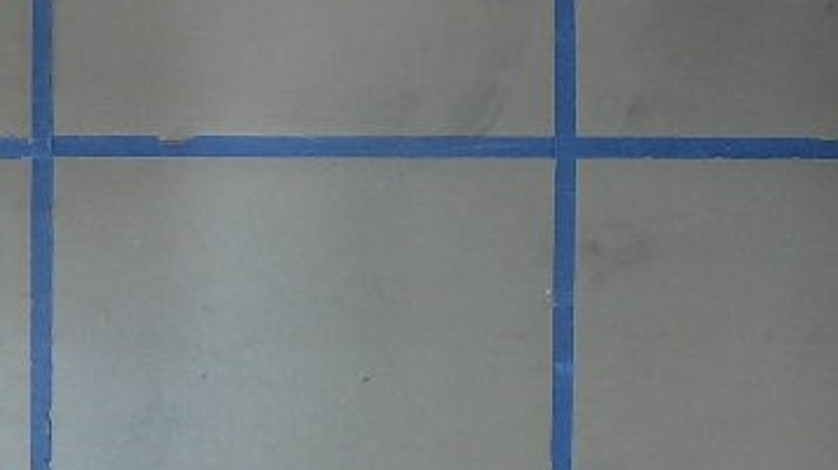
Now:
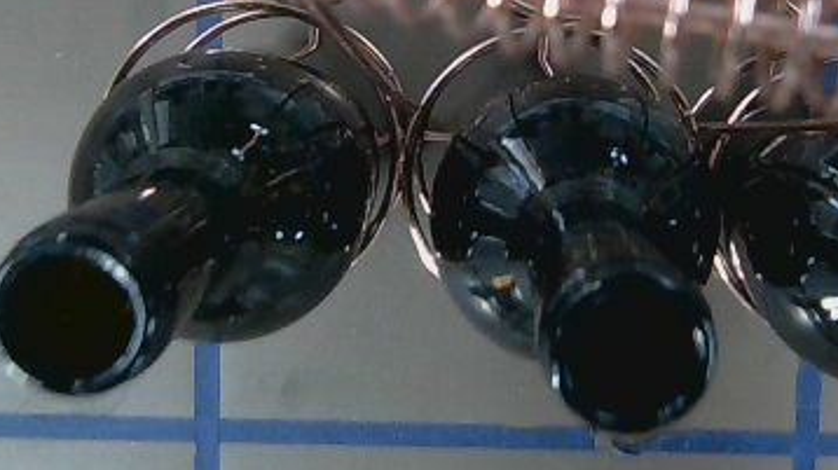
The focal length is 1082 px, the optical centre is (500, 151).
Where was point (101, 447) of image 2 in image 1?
[477, 164]
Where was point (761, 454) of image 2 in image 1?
out of view
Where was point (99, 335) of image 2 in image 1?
out of view
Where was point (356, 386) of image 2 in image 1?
[691, 107]
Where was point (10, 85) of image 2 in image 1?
out of view
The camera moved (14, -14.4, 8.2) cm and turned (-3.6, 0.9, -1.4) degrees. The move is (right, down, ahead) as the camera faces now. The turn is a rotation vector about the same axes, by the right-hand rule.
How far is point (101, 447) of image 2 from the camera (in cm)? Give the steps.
Match in image 1: (477, 164)
Lens distortion: small
With the camera's turn undone = (477, 164) rotated by (3.6, -0.9, 1.4) degrees = (460, 95)
Parallax in x = 460 − 101 = 359 px
Pixels from centre = 460 − 500 = -40 px
Depth = (focal length × move right − pixels from centre × move ahead) / parallax = (1082 × 14 − (-40) × 8.2) / 359 = (15148 − (-328)) / 359 = 15476 / 359 = 43.1 cm
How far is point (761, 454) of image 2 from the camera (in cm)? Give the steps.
Match in image 1: out of view, so can't triangulate
Depth by eye ≈ 43.2 cm
